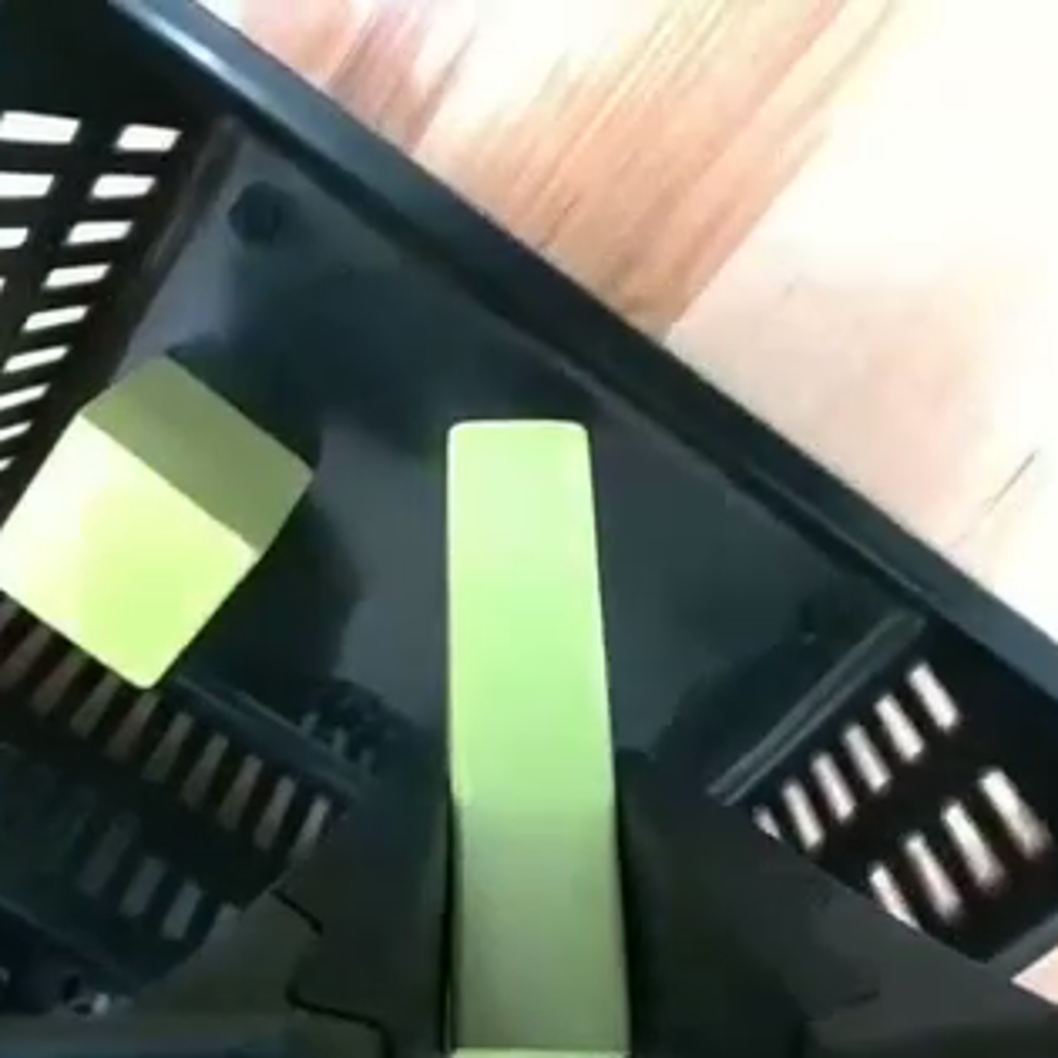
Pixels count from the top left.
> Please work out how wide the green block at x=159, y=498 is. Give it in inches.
~1.1 inches
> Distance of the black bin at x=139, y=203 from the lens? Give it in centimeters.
~14.6 centimeters
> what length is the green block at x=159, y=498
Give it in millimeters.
~41 millimeters
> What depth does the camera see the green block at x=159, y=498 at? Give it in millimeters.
~143 millimeters
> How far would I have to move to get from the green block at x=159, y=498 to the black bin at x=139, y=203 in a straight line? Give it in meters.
~0.041 meters
